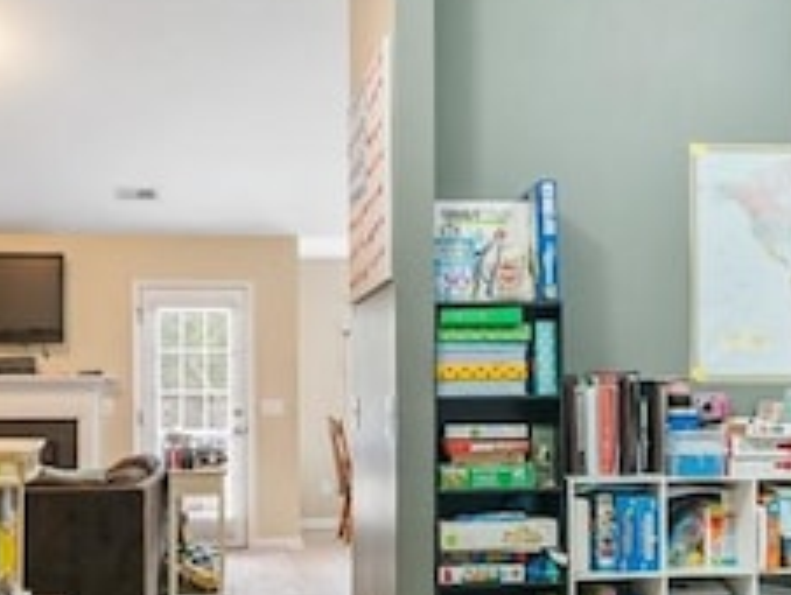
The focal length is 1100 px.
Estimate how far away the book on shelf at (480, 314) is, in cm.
343.9
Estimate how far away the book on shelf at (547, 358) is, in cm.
355.5
